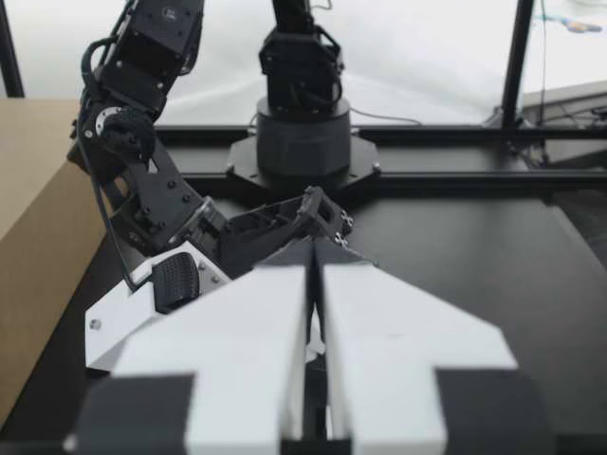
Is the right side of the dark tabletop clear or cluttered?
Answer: It's clear, with nothing sitting on it.
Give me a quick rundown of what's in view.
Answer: A black robot arm reaches in from the left over a dark tabletop, with another arm's round base standing at the back. There's a plain brown cardboard-like surface along the left edge, and the blurry black and white fingers of the camera's own gripper fill the bottom middle. Behind the table there's a black frame with a bright white background.
From where the camera sits, does the box located at 38,238 lie nearer than the spot at 307,29?
Answer: yes
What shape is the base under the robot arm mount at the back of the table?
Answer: It's a round, drum-like base sitting on a flat, angular plate.
